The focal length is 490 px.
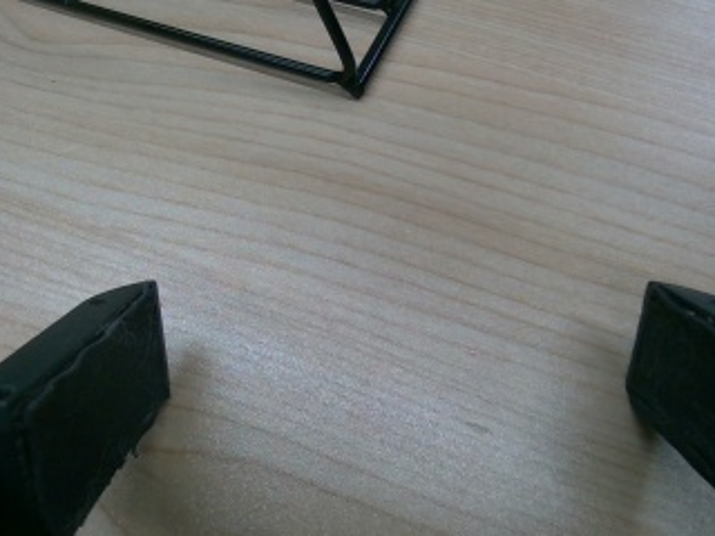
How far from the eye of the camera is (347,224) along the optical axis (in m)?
0.113

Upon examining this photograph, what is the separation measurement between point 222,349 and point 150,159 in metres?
0.055

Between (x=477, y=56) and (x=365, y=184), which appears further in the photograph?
(x=477, y=56)

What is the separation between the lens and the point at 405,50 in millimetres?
140

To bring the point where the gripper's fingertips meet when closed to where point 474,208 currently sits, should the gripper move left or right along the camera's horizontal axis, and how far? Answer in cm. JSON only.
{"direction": "right", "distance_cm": 2.0}

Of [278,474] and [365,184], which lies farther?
[365,184]

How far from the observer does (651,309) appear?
0.079 m

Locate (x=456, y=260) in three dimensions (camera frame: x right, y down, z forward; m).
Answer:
(0.022, -0.002, 0.109)

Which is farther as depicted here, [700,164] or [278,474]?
[700,164]

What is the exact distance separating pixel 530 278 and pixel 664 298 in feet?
0.104

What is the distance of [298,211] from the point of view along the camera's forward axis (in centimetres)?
11.5

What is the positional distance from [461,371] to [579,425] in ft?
0.079

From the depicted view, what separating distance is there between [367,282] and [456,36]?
8.4 cm

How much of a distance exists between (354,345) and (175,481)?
0.136 feet

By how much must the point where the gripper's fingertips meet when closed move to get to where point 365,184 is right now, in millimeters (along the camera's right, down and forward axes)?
(-6, -27, 6)

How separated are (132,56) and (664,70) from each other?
5.96 inches

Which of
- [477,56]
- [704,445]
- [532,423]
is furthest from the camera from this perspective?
[477,56]

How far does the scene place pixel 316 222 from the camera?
11.3 cm

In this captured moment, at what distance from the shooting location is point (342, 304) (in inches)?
4.09

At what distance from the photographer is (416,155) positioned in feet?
0.401

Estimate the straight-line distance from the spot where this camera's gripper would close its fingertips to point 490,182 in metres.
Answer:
0.037

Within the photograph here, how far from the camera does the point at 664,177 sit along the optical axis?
11.9 cm

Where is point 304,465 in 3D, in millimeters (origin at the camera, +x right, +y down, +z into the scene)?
(-10, 36, 89)

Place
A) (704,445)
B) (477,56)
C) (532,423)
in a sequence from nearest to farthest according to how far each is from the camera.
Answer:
(704,445), (532,423), (477,56)

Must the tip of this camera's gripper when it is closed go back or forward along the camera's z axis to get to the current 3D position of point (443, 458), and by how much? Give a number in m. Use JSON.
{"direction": "back", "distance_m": 0.023}

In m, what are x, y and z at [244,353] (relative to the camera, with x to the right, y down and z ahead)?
(-0.023, 0.018, 0.099)

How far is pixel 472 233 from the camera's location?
112 mm
